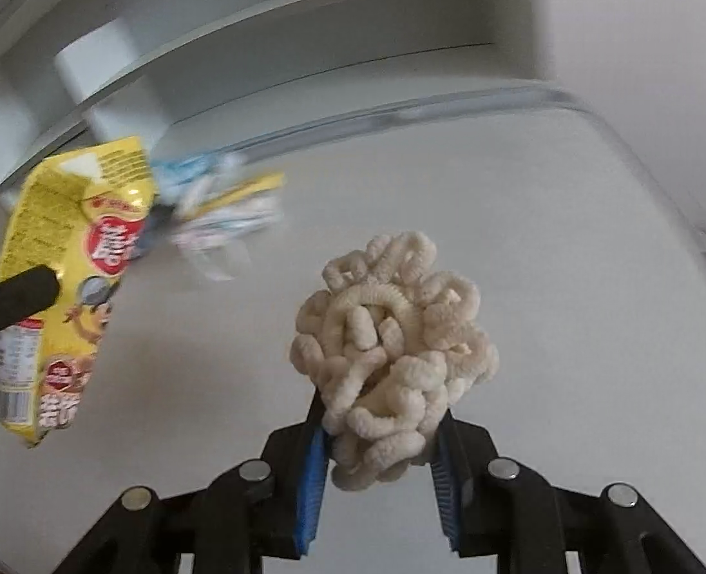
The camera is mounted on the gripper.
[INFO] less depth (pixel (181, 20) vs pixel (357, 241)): Pixel (357, 241)
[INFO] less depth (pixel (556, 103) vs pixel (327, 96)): Pixel (556, 103)
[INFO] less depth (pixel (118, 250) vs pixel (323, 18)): Pixel (118, 250)
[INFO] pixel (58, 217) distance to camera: 130 millimeters
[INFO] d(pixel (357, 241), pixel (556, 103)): 231 millimeters
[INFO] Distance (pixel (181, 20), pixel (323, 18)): 188 millimeters
